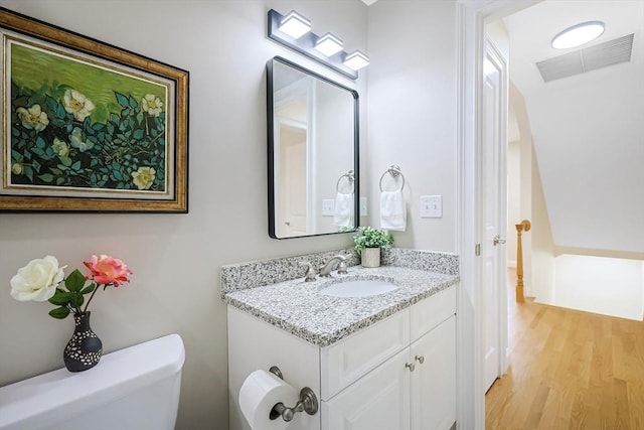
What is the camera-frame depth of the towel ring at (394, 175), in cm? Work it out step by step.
Opposite edges: (399, 166), (399, 190)
Real size parallel to the image plane: about 14.0 cm
Size in the image = 190 - 166 = 24 px
Focal length: about 290 px
Distance = focal length * real size / size in the image = 290 * 14.0 / 24 = 169.2 cm
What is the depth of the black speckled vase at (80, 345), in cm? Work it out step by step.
Opposite edges: (82, 312), (82, 371)
Real size parallel to the image plane: about 16.5 cm
Size in the image = 371 - 312 = 59 px
Distance = focal length * real size / size in the image = 290 * 16.5 / 59 = 81.1 cm
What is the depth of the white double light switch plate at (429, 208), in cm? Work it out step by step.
Opposite edges: (431, 195), (431, 218)
Real size parallel to the image plane: about 12.6 cm
Size in the image = 218 - 195 = 23 px
Distance = focal length * real size / size in the image = 290 * 12.6 / 23 = 158.9 cm
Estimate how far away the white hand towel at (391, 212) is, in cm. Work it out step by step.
Opposite edges: (393, 190), (393, 230)
Real size parallel to the image plane: about 23.5 cm
Size in the image = 230 - 190 = 40 px
Distance = focal length * real size / size in the image = 290 * 23.5 / 40 = 170.4 cm
